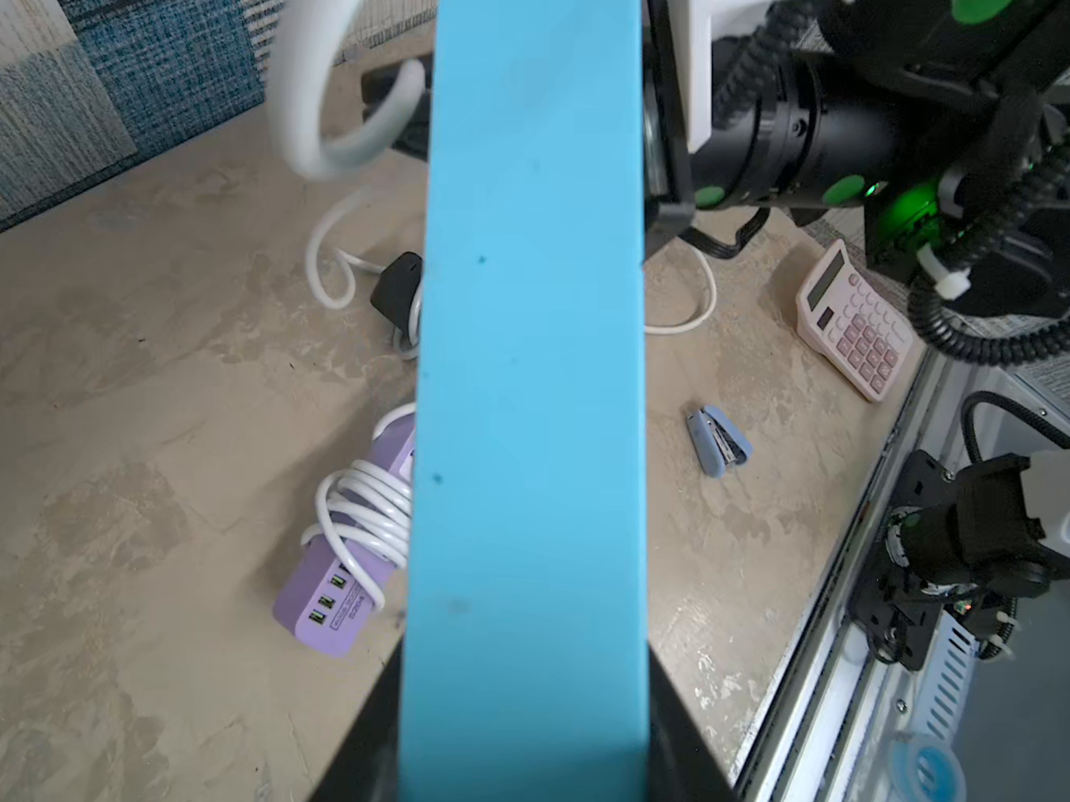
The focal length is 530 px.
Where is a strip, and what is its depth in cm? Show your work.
Pixel: (529, 342)
Opposite edges: (418, 376), (644, 376)
Span in pixels = 644 - 418 = 226 px
Real span ≈ 3.0 cm
Depth = focal length * real span / span in pixels = 530 * 3.0 / 226 = 7.0 cm
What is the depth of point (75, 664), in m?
0.340
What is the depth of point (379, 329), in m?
0.478
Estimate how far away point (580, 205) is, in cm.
7.4
